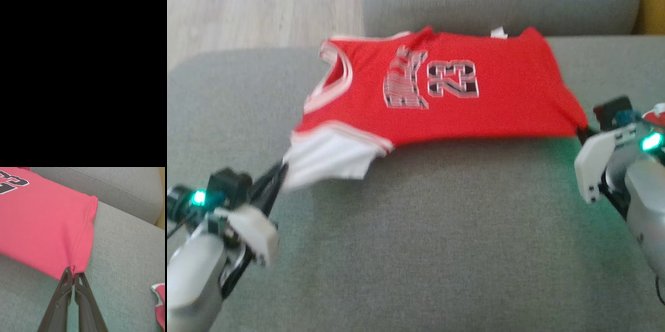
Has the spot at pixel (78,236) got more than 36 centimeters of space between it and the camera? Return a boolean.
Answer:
false
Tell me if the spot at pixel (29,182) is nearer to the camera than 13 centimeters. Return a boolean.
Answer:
false
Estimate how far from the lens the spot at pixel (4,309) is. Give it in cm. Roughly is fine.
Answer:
11 centimeters
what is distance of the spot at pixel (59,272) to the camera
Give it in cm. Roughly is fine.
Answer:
12 centimeters
